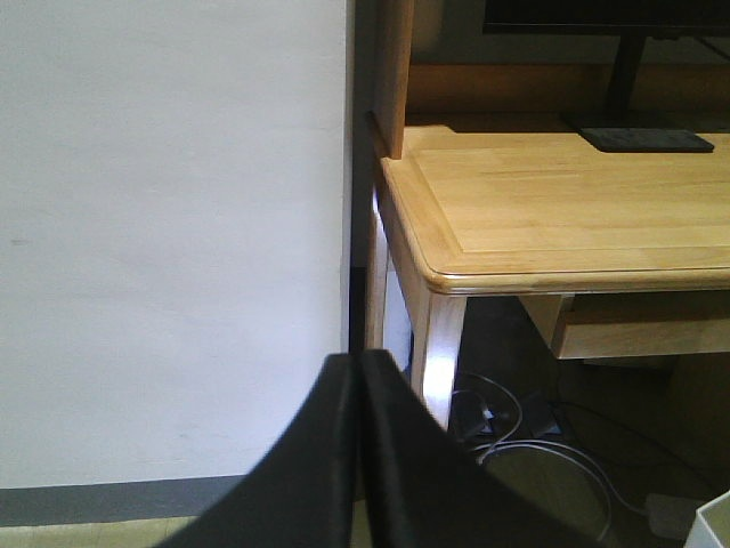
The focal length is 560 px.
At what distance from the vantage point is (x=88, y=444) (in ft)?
3.157

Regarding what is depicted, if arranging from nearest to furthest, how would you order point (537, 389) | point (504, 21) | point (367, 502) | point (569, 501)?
point (367, 502) → point (504, 21) → point (569, 501) → point (537, 389)

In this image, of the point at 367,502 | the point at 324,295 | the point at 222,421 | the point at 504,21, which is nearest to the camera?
the point at 367,502

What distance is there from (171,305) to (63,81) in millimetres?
339

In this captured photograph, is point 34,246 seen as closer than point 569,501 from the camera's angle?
Yes

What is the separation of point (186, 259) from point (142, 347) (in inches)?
6.88

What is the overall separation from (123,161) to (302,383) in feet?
1.480

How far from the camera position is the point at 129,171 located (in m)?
0.744

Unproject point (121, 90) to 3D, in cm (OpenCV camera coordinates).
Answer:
(-28.2, -19.3, 69.2)

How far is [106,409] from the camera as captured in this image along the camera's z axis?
36.60 inches

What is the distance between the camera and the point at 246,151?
744 mm

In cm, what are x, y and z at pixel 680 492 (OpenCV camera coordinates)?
(68.8, 51.2, 120.1)

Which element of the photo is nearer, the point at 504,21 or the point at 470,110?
the point at 504,21

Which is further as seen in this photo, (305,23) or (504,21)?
(504,21)

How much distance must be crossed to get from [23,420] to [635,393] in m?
1.361

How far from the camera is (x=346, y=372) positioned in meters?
0.105

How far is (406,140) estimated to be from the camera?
0.843 metres

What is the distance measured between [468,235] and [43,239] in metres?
0.574

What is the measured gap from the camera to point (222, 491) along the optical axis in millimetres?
1047

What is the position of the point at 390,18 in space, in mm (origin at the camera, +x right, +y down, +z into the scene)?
(49, -302, 744)

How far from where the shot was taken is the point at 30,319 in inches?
32.90

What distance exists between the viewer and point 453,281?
52.7 cm

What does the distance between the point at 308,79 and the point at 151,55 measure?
18.7 centimetres
